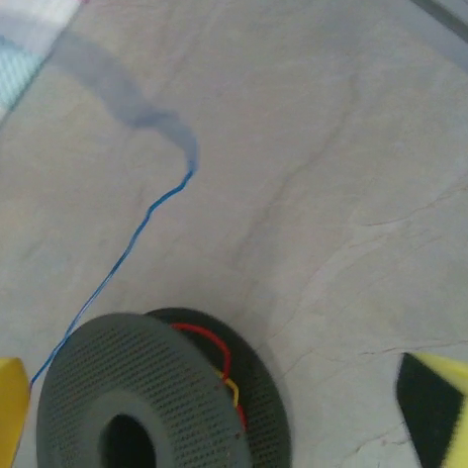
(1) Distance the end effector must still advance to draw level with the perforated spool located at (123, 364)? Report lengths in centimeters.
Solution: 14.6 cm
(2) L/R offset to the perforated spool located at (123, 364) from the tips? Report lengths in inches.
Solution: Left: 2.4 in
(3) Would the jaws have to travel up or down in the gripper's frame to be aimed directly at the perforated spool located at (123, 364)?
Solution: Down
